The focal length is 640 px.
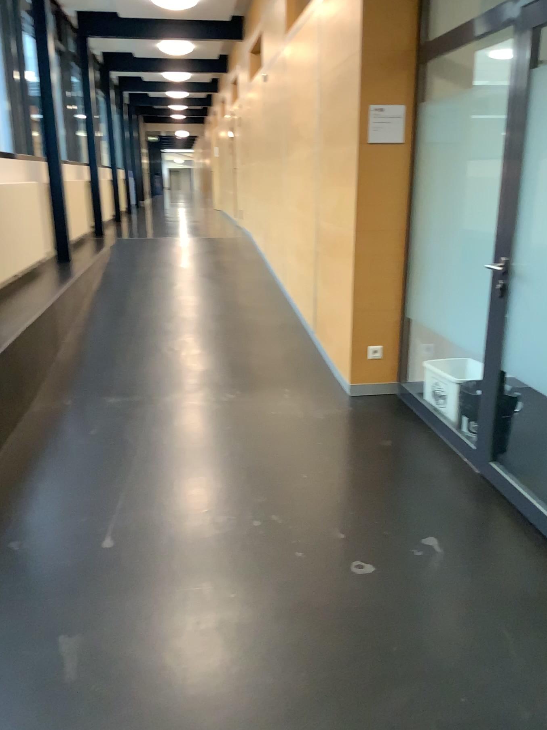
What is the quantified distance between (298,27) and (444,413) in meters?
3.20

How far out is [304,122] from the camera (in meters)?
4.80

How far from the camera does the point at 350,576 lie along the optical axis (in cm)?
231

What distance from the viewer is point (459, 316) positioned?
3413mm

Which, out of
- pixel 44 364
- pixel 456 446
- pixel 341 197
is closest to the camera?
pixel 456 446

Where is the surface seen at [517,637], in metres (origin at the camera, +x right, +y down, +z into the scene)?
(0.76, 0.85, 2.01)

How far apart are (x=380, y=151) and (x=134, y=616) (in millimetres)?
2891

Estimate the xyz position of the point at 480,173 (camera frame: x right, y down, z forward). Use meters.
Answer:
(1.06, -0.98, 3.30)

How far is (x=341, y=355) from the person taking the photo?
4240 millimetres

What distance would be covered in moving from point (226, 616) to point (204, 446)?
4.57ft

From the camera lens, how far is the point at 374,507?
2.81 meters

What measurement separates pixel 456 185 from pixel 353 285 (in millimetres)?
828

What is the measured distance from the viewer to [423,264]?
4036mm

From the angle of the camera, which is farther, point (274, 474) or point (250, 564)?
point (274, 474)

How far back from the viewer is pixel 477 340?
3.19 m

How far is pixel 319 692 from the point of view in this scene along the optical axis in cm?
179

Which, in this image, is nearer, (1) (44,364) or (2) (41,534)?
(2) (41,534)

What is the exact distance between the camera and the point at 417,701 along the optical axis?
1.76 meters

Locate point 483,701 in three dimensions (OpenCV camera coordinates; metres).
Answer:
(0.57, 0.92, 1.76)

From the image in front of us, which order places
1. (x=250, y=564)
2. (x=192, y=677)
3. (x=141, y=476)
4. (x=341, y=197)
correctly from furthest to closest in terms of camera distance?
(x=341, y=197) → (x=141, y=476) → (x=250, y=564) → (x=192, y=677)

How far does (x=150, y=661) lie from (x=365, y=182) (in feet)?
9.50

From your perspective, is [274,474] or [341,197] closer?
[274,474]

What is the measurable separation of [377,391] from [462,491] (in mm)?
1318
